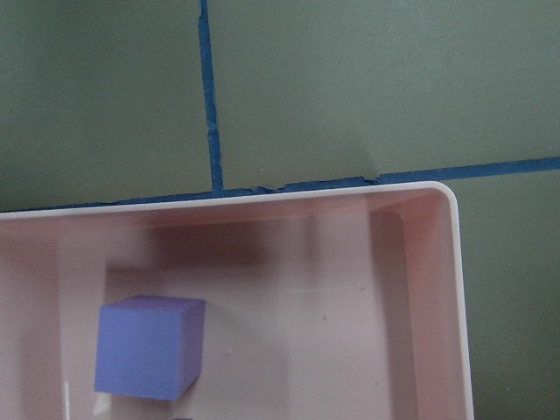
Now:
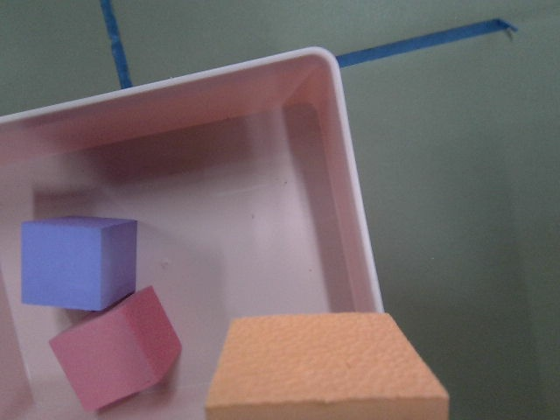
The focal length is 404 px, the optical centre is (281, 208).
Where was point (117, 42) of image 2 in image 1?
[214, 130]
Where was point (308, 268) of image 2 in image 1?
[376, 381]
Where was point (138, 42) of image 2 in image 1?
[234, 133]
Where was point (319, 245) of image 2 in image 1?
[391, 359]
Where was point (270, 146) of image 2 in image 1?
[351, 250]
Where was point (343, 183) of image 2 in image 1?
[436, 309]
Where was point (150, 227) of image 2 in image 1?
[217, 315]
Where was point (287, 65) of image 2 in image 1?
[401, 192]
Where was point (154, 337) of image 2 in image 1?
out of view
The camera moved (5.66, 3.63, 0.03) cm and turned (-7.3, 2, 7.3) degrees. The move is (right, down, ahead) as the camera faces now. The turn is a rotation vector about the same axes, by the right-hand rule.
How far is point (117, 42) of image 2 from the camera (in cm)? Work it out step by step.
Same point in image 1: (214, 130)
Lens distortion: small
Without the rotation = (214, 130) rotated by (7.3, -2, -7.3) degrees = (184, 85)
Disparity in x = 184 - 117 = 67 px
Pixels from centre = 184 - 281 = -97 px
Depth = (focal length * move right - pixels from centre * move ahead) / disparity = (404 * 5.66 - (-97) * 0.03) / 67 = (2286.64 - (-2.91)) / 67 = 2289.55 / 67 = 34.2 cm
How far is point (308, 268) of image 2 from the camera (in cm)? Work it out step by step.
Same point in image 1: (376, 381)
Lens distortion: small
Without the rotation = (376, 381) rotated by (7.3, -2, -7.3) degrees = (374, 310)
Disparity in x = 374 - 308 = 66 px
Pixels from centre = 374 - 281 = 93 px
Depth = (focal length * move right - pixels from centre * move ahead) / disparity = (404 * 5.66 - 93 * 0.03) / 66 = (2286.64 - 2.79) / 66 = 2283.85 / 66 = 34.6 cm
